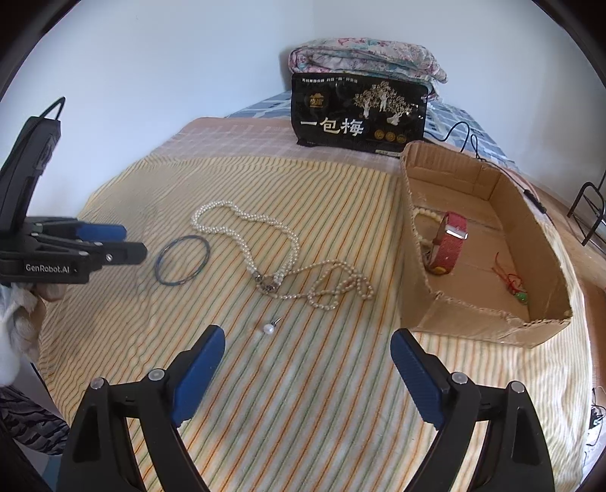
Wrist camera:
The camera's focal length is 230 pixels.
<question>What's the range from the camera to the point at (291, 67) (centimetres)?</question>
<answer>82.6 centimetres</answer>
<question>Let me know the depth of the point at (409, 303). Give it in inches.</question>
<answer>6.3 inches</answer>
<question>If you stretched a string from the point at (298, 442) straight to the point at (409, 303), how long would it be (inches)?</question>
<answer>5.1 inches</answer>
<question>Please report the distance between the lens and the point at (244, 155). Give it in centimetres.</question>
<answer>38.2 centimetres</answer>
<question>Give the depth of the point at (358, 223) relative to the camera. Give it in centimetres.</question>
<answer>25.4 centimetres</answer>
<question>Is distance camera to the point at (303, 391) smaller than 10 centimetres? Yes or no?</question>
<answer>No</answer>
